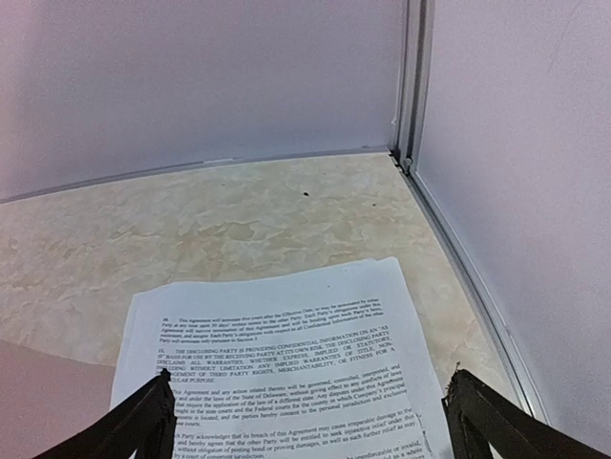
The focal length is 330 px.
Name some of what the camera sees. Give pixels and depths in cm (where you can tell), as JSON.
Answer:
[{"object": "files", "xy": [277, 349], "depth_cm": 21.3}, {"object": "folder", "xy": [38, 392]}]

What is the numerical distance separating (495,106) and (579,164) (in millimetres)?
112

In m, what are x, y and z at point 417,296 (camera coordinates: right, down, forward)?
(0.087, 0.054, 0.243)

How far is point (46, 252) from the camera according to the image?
295 millimetres

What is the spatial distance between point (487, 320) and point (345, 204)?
0.595ft

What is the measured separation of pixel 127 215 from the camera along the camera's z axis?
340 mm

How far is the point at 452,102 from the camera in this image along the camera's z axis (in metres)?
0.322

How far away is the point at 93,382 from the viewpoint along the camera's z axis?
187mm

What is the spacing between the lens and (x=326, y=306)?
240mm

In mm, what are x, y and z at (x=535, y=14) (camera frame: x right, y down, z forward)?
(167, -156, 162)

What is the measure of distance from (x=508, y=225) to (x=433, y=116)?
0.194 meters

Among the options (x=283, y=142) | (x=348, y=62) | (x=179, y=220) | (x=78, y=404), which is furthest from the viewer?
(x=283, y=142)

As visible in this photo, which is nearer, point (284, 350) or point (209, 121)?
point (284, 350)

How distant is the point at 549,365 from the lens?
180mm

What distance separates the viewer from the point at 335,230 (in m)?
0.306

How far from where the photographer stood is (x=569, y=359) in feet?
0.527

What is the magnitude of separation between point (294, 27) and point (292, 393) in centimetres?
38.0

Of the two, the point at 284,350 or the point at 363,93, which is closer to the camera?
the point at 284,350
